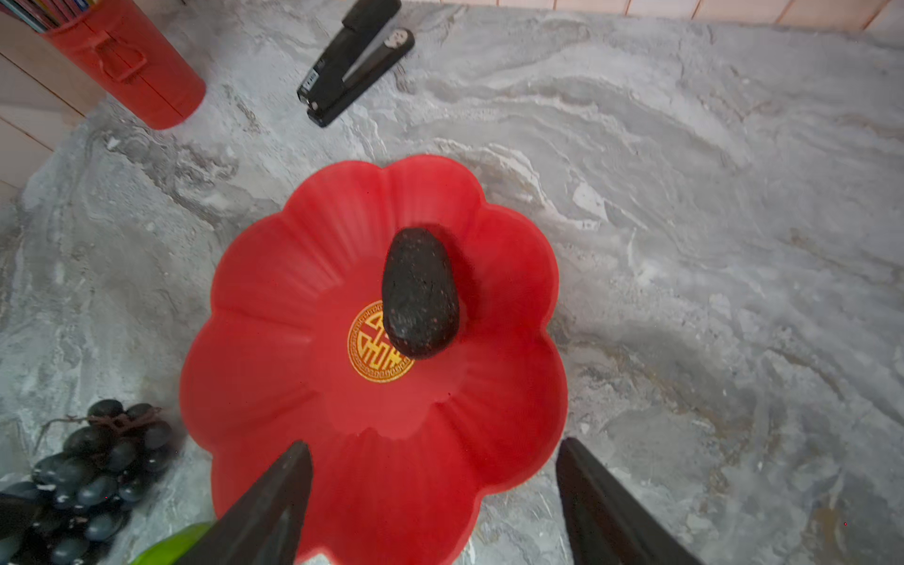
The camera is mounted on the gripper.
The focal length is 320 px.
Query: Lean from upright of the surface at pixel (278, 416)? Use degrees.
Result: 45
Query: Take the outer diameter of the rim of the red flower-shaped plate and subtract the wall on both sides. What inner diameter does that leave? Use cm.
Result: 23.2
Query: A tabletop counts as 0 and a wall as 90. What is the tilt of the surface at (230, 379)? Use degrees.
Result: 45
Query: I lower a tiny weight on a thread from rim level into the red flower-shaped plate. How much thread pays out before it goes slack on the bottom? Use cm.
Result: 4.9
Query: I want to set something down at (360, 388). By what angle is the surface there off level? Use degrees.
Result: 1
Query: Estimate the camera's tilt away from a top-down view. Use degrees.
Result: 23
